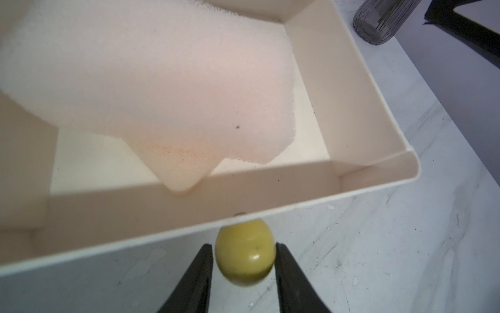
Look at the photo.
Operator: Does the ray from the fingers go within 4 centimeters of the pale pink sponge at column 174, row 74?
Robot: No.
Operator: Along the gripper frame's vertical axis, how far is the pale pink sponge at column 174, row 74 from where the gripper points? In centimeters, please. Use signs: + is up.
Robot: 8.0
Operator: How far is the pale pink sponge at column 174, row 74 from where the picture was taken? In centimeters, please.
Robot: 10.3
